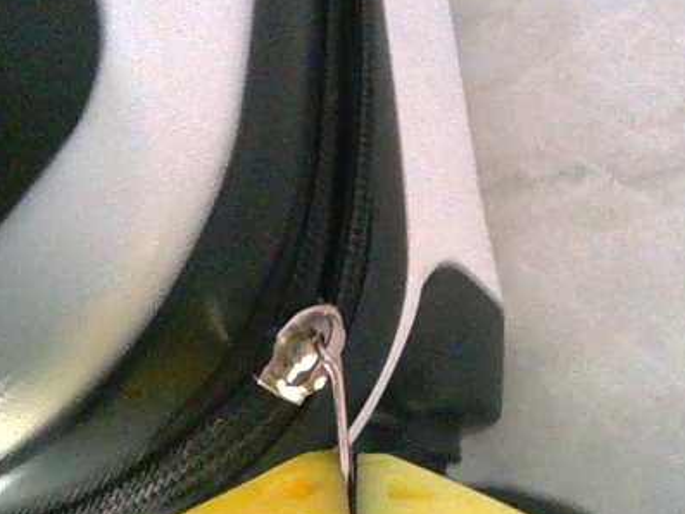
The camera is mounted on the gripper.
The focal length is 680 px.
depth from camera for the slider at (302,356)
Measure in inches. 3.9
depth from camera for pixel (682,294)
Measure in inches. 6.7
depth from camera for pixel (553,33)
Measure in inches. 8.7
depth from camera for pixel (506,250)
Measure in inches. 8.0
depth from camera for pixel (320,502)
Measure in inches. 3.0
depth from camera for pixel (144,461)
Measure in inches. 4.1
